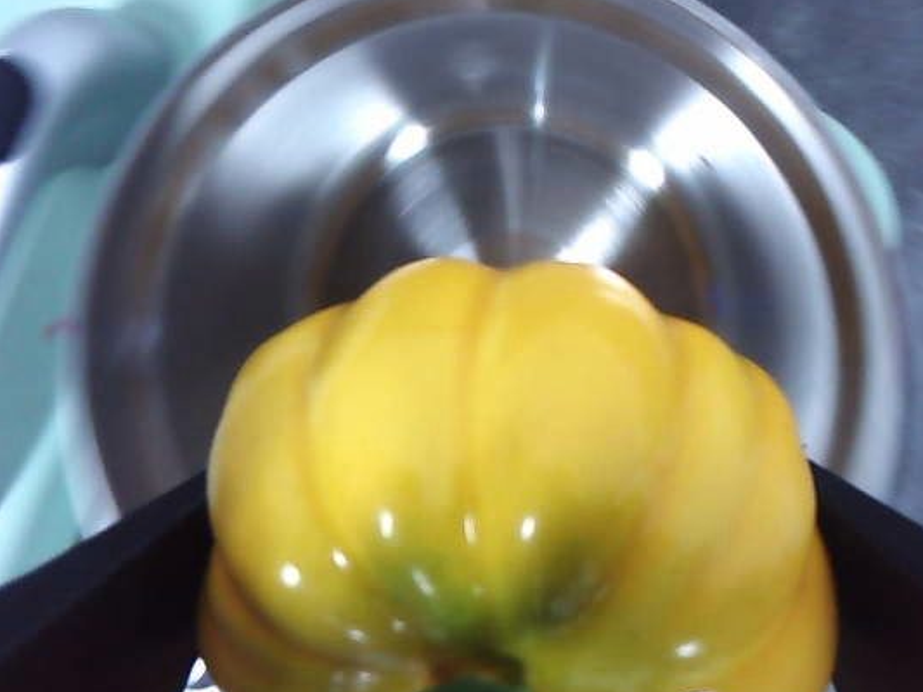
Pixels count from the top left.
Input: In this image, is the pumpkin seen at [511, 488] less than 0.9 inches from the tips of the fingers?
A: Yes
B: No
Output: B: No
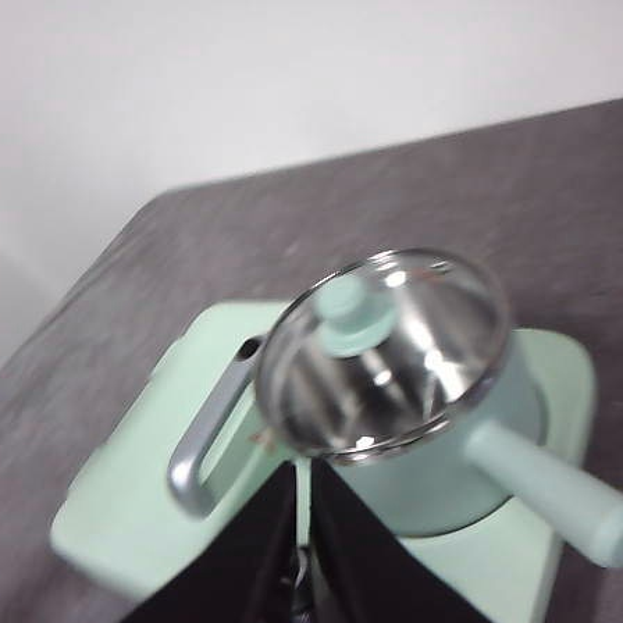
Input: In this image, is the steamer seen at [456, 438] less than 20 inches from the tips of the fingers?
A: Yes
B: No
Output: A: Yes
